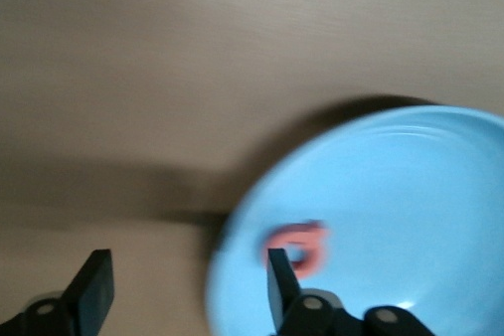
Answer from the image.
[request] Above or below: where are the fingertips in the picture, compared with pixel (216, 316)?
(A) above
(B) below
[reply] A
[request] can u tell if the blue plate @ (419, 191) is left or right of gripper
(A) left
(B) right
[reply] B
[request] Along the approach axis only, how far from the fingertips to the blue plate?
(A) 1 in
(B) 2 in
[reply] B
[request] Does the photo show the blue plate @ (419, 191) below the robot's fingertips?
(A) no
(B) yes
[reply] A
